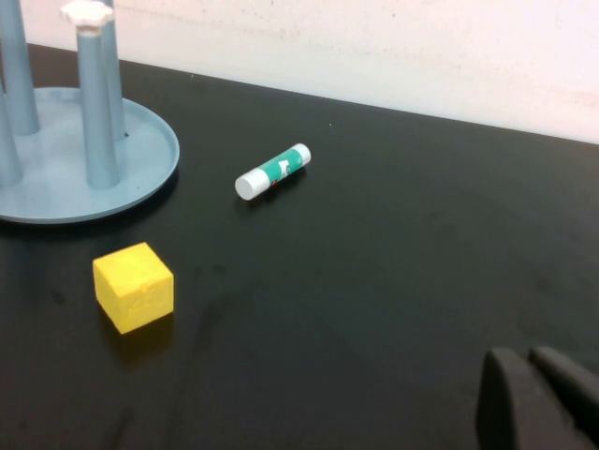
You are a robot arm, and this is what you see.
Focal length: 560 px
- Can you tell how far the yellow cube at [134, 286] is from the camera in centimetres? Leave out the unit.
= 32.7
- Which is closer to where the photo was taken from, the spot at pixel [582, 320] or the spot at pixel [95, 382]?
= spot at pixel [95, 382]
- At what distance from the camera does the spot at pixel [597, 236] appear in centimetres? Leave out the unit.
= 50.4
- Quick sanity check: the spot at pixel [108, 116] more than 60cm out from the camera? Answer yes or no.
= no
- distance from the spot at pixel [108, 116] to the yellow cube at [134, 286] in centimetres? Leave out the unit.
= 15.5
- Please tell me the depth of the spot at pixel [375, 278] as seen from the camera. Use centimetres. Leave out the unit.
= 41.4
- Please tell me the depth of the spot at pixel [469, 357] as seen from the camera. Use centimetres. Leave out the unit.
= 37.2
- Say the depth of the spot at pixel [172, 437]. Use centimetres. Leave out the unit.
= 29.8
